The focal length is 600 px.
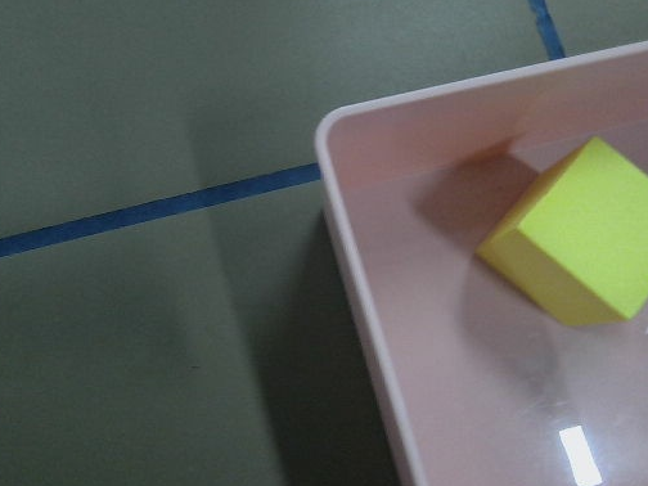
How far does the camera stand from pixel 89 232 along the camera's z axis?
319 mm

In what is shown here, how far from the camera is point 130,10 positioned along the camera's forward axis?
34.0 centimetres

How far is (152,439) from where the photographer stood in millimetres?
306

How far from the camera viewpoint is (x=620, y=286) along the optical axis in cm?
27.4

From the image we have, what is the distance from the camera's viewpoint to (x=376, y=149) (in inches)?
11.05

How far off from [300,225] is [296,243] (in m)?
0.01

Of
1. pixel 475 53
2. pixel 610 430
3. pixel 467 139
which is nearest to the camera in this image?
pixel 467 139

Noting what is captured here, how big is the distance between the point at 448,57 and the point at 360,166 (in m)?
0.10

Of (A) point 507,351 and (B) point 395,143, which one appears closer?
(B) point 395,143

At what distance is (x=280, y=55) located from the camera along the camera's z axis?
34.4 cm

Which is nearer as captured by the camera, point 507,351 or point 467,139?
point 467,139

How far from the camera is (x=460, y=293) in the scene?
328mm

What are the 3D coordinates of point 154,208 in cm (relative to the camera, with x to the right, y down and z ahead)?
(-9.3, -1.9, 32.3)

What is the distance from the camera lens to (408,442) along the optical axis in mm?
219

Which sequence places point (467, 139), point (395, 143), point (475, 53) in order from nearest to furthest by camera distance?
point (395, 143) → point (467, 139) → point (475, 53)

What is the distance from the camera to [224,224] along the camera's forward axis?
32.6 cm

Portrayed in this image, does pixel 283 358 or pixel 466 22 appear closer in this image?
pixel 283 358

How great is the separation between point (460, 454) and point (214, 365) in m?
0.14

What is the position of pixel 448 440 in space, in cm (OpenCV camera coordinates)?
(6.4, 10.3, 31.6)

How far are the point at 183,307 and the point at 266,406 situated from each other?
6.9 cm

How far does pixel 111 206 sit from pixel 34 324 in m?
0.07

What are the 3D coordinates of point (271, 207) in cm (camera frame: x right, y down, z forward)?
(-2.9, -2.0, 32.9)

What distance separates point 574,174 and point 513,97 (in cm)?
5.0
